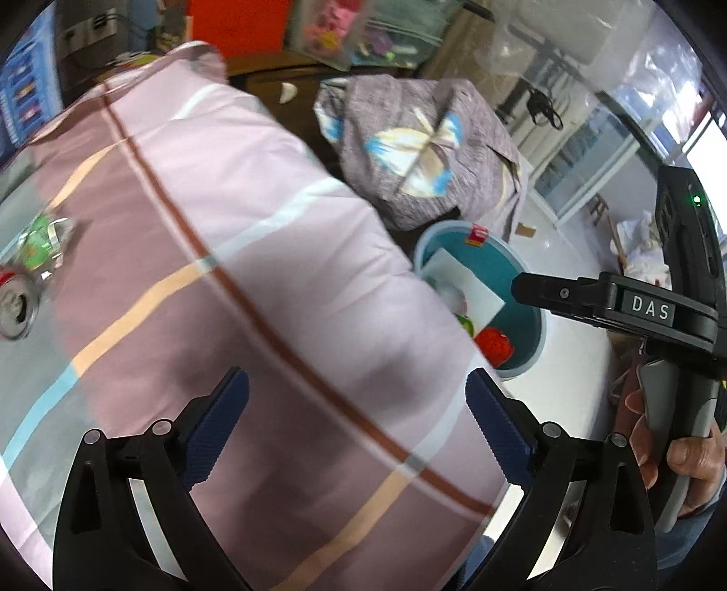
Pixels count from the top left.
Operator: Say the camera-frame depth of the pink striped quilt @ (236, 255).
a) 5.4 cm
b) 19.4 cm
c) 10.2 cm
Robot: b)
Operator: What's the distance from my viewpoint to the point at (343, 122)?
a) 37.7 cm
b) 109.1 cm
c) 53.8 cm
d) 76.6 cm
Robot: a)
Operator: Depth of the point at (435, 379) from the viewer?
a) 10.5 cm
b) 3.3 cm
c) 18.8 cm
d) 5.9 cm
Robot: c)
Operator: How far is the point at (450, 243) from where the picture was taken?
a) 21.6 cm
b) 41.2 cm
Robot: b)
